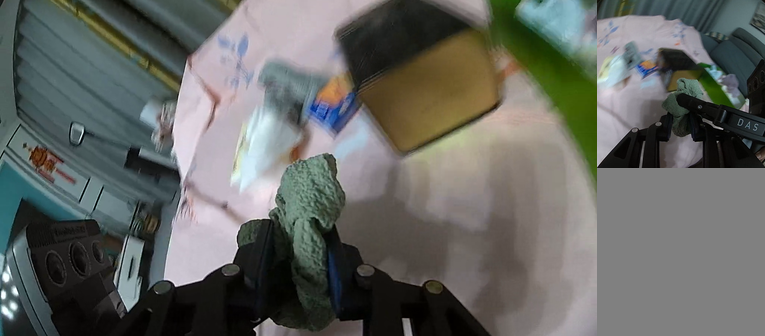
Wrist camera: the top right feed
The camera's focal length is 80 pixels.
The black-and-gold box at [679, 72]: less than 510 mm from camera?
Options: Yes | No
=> Yes
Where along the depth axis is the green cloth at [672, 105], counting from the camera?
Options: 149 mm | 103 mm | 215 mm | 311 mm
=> 103 mm
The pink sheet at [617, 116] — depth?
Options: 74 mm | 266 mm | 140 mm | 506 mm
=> 140 mm
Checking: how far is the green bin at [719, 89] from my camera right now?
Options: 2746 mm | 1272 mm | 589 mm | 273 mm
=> 273 mm
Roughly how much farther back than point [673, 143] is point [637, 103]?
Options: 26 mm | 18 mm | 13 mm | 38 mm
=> 38 mm
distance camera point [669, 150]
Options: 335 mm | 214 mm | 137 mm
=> 137 mm
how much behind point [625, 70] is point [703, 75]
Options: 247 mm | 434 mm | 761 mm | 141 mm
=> 141 mm
